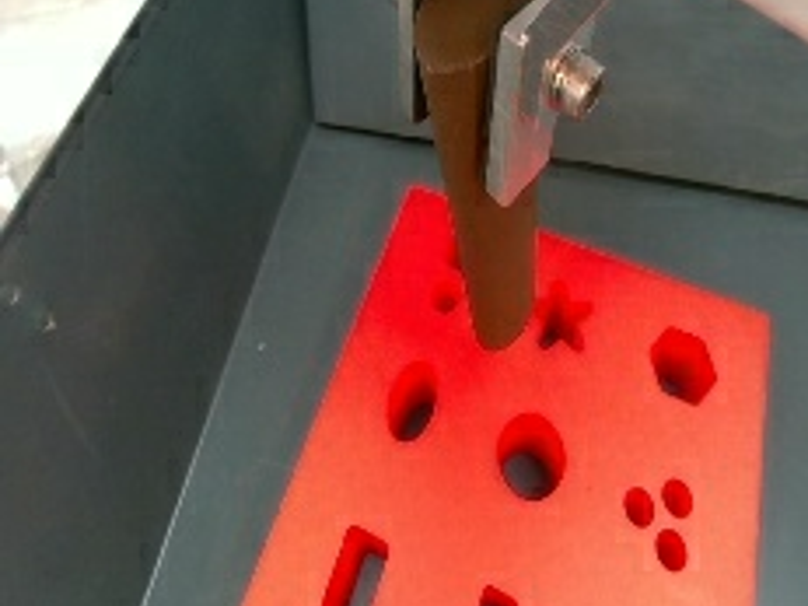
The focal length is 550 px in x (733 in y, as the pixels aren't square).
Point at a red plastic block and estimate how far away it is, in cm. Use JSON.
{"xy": [575, 502], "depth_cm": 27.9}
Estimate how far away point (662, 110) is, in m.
0.41
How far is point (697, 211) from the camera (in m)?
0.41
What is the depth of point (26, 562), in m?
0.27
